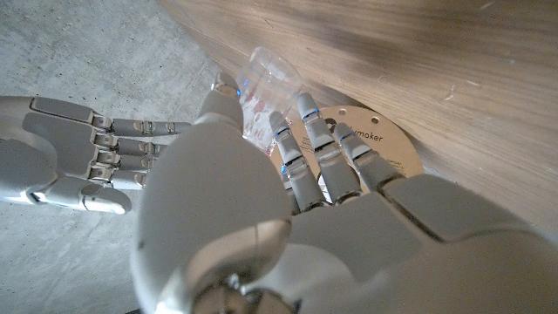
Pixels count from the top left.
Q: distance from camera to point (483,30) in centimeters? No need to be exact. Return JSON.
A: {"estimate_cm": 11}
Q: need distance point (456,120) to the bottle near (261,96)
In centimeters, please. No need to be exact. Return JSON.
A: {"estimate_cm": 17}
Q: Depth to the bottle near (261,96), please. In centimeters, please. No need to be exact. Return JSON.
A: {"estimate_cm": 14}
